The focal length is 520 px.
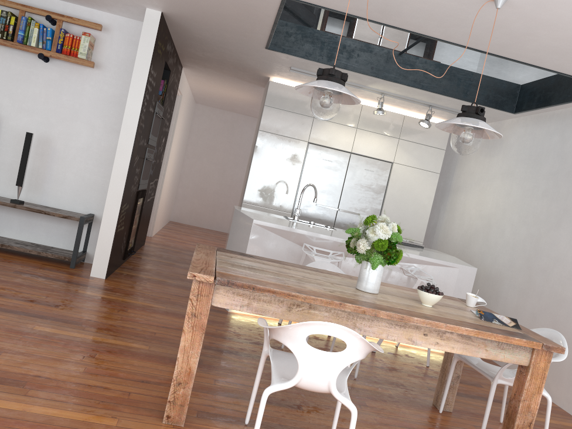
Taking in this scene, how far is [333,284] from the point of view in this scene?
2907 mm

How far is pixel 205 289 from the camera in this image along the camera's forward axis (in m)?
2.39

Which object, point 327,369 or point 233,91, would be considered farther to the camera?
point 233,91

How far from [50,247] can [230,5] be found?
9.78 ft

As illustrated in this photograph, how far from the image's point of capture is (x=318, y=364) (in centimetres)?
216

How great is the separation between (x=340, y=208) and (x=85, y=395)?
14.8ft

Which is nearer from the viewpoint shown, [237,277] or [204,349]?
[237,277]

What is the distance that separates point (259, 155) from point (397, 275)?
2.48m

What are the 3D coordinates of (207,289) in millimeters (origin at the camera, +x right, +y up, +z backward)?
(-361, -345, -2395)

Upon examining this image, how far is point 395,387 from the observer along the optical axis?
3.68 metres

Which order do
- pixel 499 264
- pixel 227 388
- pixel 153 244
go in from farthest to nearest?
pixel 153 244
pixel 499 264
pixel 227 388

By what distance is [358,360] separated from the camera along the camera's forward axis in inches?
87.1

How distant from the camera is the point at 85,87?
519cm

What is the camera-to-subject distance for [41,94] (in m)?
5.14

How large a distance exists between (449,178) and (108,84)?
4442 mm

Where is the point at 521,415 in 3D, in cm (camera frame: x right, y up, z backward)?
(119, -102, -264)

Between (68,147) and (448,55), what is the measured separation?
3.87 metres

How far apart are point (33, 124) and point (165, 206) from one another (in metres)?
4.08

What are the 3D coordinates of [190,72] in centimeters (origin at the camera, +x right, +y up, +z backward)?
(-136, 202, -739)

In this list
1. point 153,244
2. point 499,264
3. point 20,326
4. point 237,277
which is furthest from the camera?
point 153,244

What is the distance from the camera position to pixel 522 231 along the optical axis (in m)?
5.12

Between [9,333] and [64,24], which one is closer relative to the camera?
[9,333]

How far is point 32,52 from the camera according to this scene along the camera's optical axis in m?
4.96
